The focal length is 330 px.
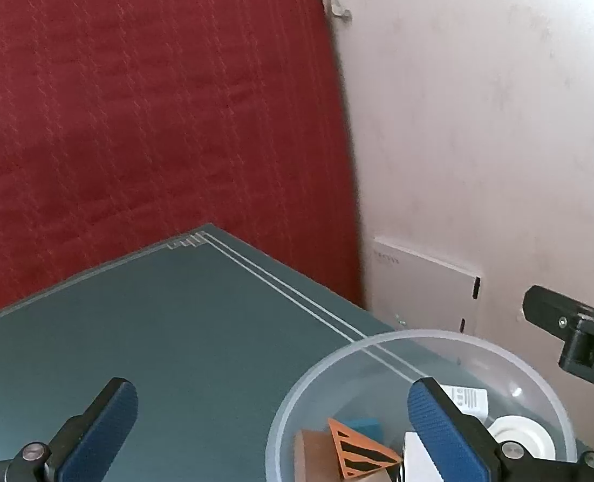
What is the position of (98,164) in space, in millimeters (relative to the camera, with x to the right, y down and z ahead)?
(-409, -174, 601)

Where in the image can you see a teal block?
(366,427)

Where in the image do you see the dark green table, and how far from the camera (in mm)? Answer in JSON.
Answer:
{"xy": [165, 336], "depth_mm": 354}

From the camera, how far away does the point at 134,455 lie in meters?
0.204

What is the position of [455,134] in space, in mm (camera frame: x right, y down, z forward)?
(413, -287, 776)

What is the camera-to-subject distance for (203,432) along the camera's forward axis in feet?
0.751

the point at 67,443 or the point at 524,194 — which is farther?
the point at 524,194

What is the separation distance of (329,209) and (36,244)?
0.824 meters

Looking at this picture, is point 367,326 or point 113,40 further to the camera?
point 113,40

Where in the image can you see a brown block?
(313, 476)

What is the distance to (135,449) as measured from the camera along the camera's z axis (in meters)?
0.209

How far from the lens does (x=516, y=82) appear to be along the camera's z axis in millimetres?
586

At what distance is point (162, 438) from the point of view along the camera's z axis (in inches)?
8.72

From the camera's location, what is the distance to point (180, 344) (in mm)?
338

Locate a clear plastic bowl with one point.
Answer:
[279, 449]

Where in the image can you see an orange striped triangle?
[359, 458]

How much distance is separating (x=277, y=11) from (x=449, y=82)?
502 millimetres

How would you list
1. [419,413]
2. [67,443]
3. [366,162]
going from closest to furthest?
[67,443]
[419,413]
[366,162]

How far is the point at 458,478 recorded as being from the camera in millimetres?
61

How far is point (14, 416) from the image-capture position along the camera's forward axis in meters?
0.224

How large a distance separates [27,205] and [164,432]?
57.2cm

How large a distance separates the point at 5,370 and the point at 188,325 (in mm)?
278

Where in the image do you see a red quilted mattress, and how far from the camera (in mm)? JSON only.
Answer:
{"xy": [84, 94], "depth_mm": 545}
